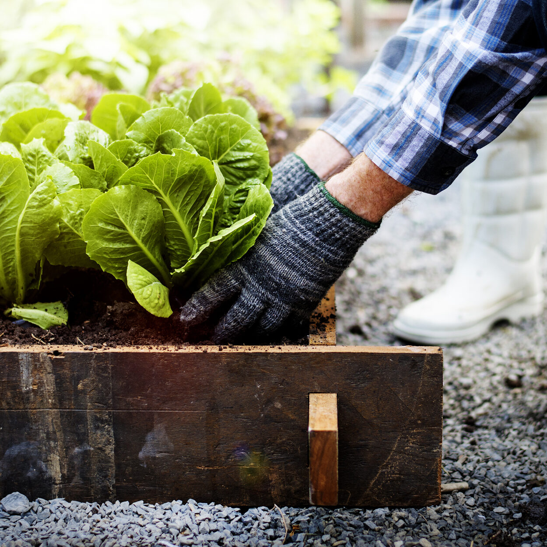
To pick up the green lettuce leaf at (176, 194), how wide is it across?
~10.0 cm.
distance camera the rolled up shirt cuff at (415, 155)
~75.8 cm.
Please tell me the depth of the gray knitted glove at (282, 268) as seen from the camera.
~78.7 cm.
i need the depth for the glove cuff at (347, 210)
~78.1 cm.
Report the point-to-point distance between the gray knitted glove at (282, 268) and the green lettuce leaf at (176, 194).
~13.4 cm.
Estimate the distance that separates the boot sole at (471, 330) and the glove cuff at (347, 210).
~53.4 cm.
